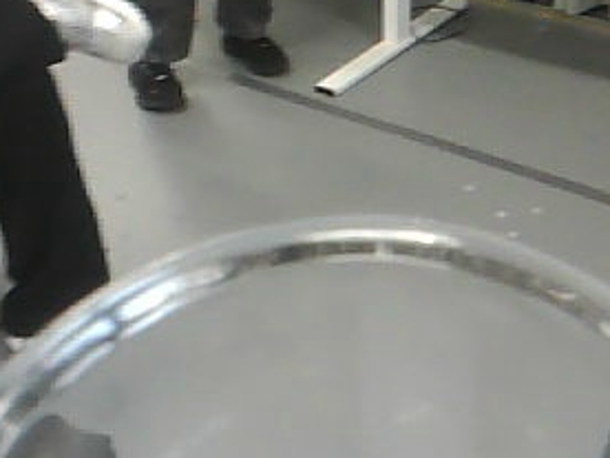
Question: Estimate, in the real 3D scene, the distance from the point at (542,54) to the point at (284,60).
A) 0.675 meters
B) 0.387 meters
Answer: A

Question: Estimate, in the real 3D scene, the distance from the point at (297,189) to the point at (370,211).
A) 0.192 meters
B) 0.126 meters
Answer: A

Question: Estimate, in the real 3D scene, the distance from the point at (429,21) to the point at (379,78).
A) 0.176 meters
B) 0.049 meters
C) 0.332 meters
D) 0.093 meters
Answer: C

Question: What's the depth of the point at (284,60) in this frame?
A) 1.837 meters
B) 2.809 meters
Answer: B

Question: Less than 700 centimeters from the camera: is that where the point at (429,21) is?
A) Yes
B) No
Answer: A

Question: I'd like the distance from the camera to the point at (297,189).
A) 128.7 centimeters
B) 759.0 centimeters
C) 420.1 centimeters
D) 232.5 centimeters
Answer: D

